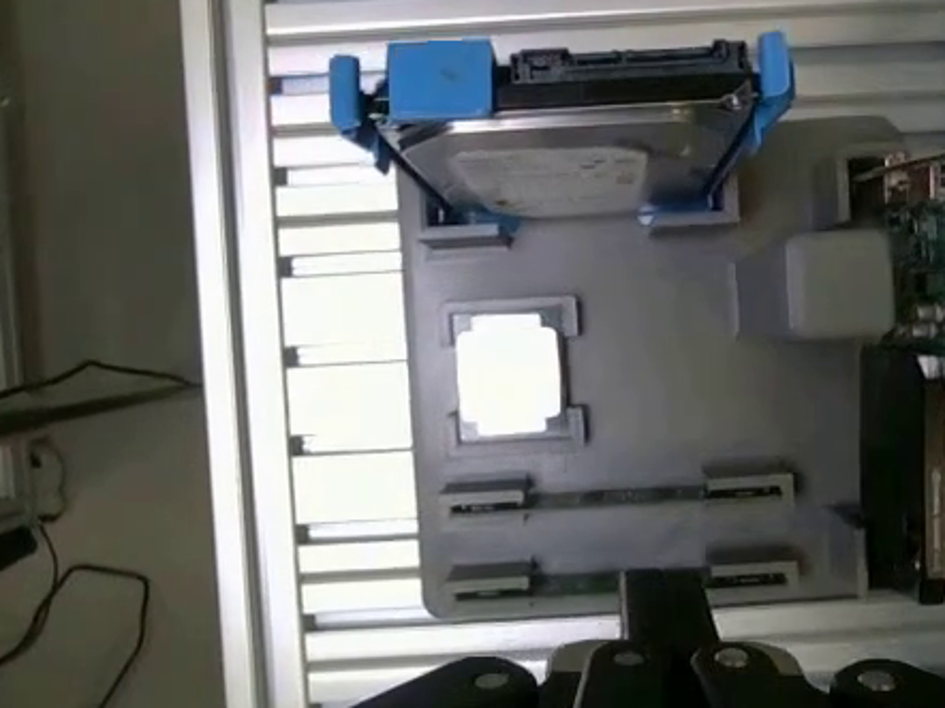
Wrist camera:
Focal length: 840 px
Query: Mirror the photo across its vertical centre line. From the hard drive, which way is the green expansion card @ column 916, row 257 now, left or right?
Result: Left.
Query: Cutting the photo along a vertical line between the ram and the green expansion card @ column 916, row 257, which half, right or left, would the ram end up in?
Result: Left.
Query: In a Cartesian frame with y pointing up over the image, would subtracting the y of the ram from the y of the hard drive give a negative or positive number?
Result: Positive.
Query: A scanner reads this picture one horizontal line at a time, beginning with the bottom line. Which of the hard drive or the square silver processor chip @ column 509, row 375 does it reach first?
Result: The square silver processor chip.
